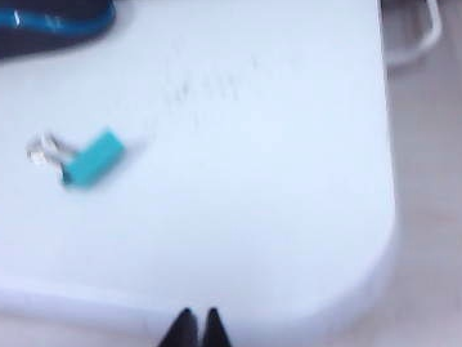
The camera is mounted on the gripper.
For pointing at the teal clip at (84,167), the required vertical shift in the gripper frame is down.
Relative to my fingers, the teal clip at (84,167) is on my left.
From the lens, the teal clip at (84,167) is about 239 mm away.
